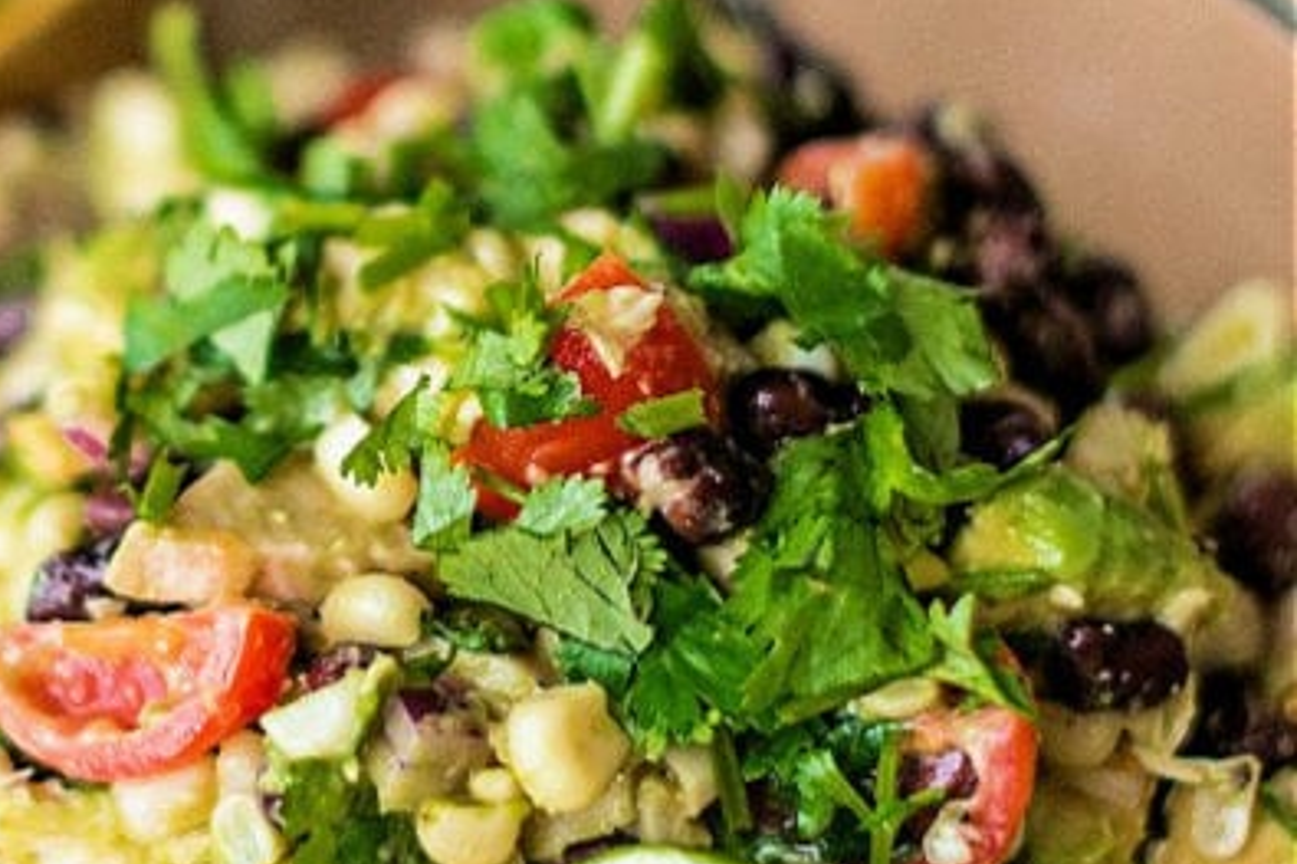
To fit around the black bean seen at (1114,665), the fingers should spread 7 mm.
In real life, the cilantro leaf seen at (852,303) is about 25 mm long.
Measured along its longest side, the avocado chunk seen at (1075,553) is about 22 mm.
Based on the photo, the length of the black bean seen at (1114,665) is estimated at 12 mm.
